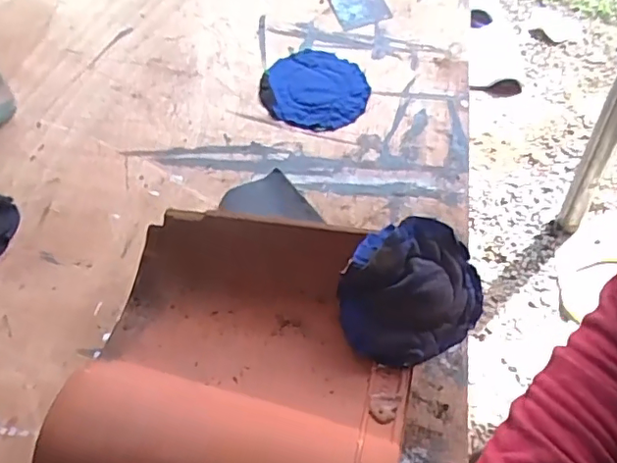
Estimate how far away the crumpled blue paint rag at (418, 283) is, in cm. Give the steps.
Edge pixels: (410, 216), (410, 367)
Real size ≈ 15.5 cm
Size in the image = 367 − 216 = 151 px
Focal length ≈ 550 px
Distance = focal length × real size ÷ size in the image = 550 × 15.5 ÷ 151 = 56.5 cm
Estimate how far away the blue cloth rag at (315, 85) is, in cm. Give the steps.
Edge pixels: (258, 90), (371, 90)
Real size ≈ 17.8 cm
Size in the image = 371 − 258 = 113 px
Distance = focal length × real size ÷ size in the image = 550 × 17.8 ÷ 113 = 86.6 cm
